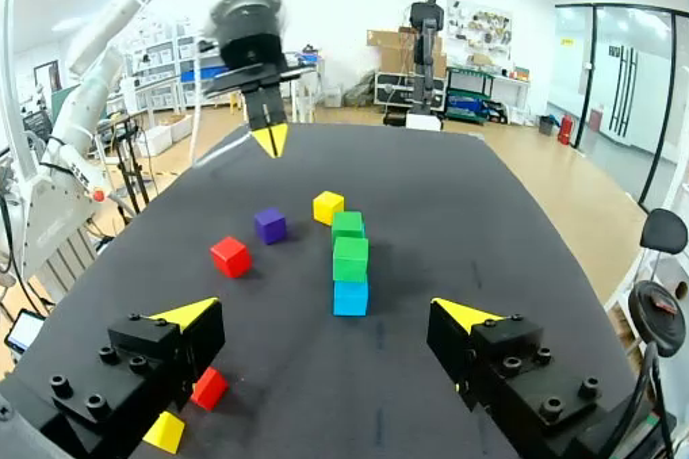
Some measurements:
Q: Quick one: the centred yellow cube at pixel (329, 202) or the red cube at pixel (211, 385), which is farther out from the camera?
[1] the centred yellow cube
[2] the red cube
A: 1
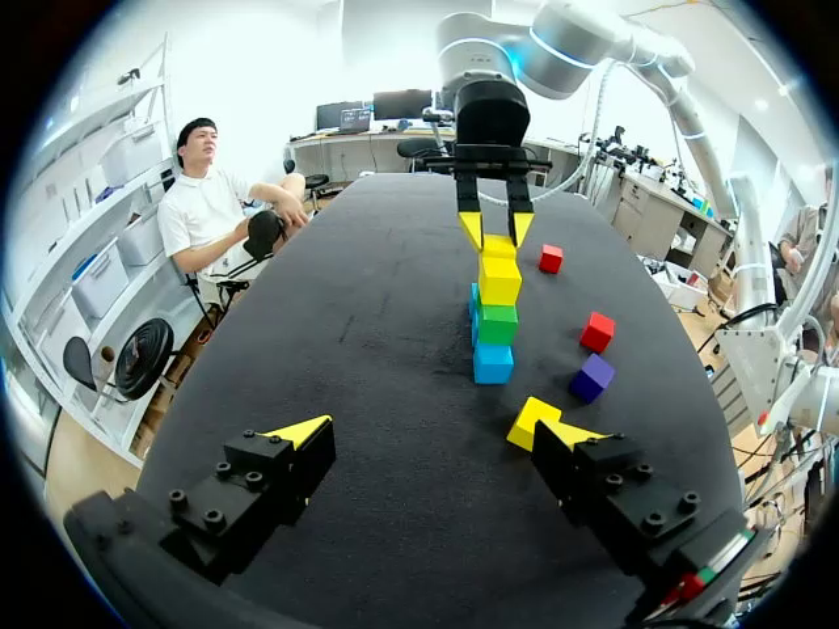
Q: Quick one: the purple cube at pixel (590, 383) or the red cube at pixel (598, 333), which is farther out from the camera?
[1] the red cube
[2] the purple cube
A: 1
